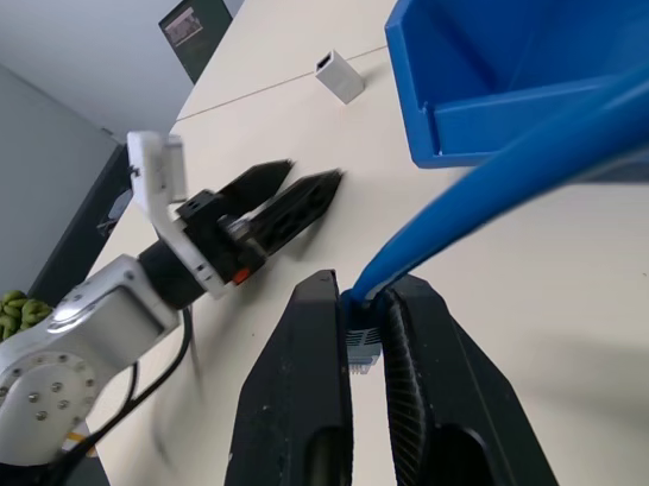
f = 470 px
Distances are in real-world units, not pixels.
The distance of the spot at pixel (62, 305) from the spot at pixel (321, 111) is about 0.235 m.
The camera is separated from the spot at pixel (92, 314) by 0.261 m.
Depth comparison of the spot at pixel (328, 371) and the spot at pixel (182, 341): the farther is the spot at pixel (182, 341).
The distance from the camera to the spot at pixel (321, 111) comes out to 0.376 m.
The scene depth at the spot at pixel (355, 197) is 0.292 m.
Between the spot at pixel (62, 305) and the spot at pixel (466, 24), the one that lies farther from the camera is the spot at pixel (62, 305).
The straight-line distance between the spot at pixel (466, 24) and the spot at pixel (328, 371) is 0.201 m.
